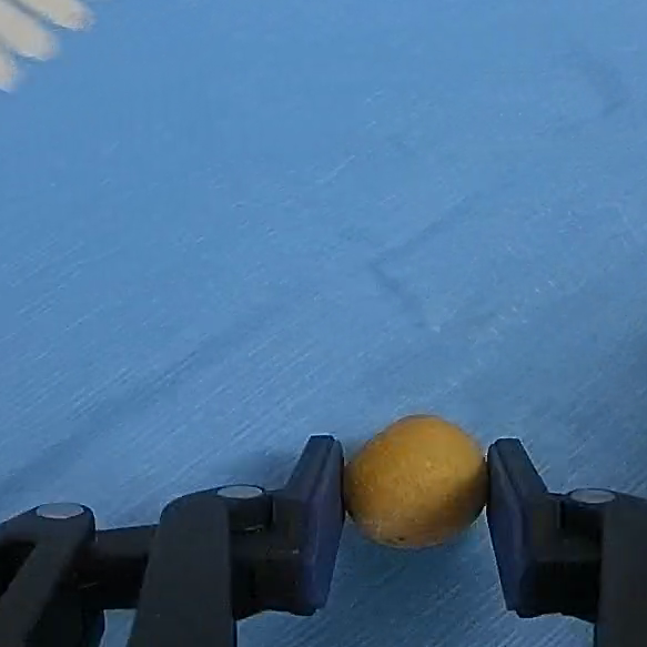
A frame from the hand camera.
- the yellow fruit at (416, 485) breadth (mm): 25
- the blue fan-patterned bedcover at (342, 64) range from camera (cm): 22.9
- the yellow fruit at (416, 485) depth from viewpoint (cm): 13.4
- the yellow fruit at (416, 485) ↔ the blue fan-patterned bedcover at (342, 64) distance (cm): 13.5
